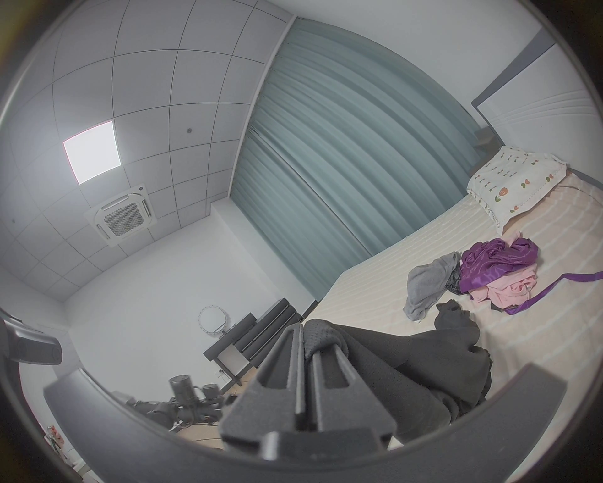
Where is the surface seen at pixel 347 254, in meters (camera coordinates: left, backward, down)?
(-0.625, -2.155, 0.177)

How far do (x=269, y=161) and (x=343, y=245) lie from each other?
5.216ft

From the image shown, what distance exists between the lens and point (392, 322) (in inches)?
23.31

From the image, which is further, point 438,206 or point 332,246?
point 332,246

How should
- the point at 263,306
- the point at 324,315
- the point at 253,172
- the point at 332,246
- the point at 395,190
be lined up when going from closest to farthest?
the point at 324,315
the point at 395,190
the point at 332,246
the point at 253,172
the point at 263,306

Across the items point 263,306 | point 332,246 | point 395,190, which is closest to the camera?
point 395,190

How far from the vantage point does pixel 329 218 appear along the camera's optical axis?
2.054 meters

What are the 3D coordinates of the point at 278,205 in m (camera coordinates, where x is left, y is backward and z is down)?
(0.352, -2.506, -0.568)

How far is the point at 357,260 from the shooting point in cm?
209.5

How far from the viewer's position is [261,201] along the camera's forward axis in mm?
2720

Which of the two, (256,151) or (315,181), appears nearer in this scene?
(315,181)

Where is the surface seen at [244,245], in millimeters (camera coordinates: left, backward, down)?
(1071, -2961, 69)

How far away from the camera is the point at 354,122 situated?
132.6cm

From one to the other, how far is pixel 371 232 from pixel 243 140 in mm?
2360

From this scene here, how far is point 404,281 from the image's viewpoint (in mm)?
780

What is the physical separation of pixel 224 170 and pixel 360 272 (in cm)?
271.0

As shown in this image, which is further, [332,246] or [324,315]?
[332,246]

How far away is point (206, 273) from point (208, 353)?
140.4 cm

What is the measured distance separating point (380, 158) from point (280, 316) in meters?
2.704

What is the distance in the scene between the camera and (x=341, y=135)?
1.466m

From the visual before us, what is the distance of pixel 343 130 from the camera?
4.700 feet

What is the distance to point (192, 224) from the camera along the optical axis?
9.842 ft

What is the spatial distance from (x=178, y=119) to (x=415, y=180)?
2582 mm
